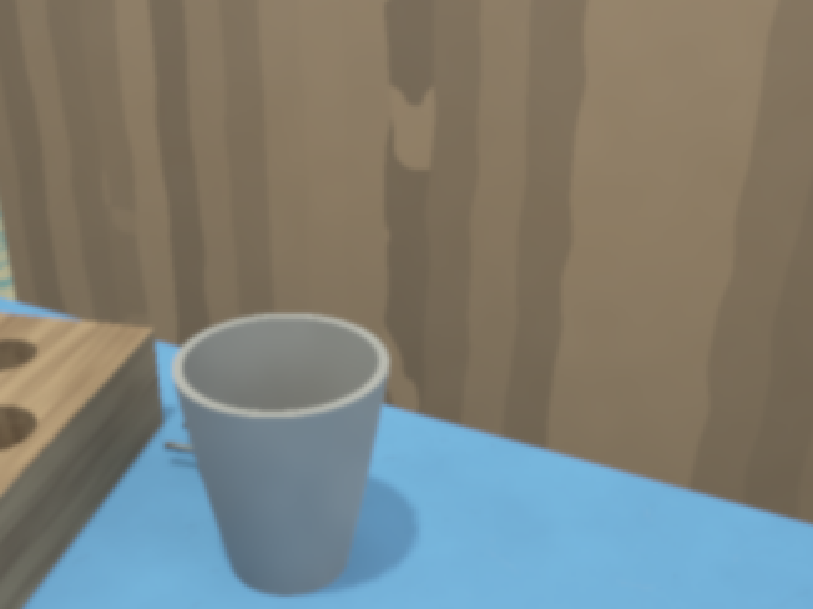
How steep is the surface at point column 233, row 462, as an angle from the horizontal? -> 81 degrees
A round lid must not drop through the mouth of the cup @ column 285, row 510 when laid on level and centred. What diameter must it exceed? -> 2.9 in
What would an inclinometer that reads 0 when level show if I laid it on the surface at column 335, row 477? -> 80 degrees
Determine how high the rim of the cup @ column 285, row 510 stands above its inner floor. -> 3.5 in
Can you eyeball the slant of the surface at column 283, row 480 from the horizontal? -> 80 degrees
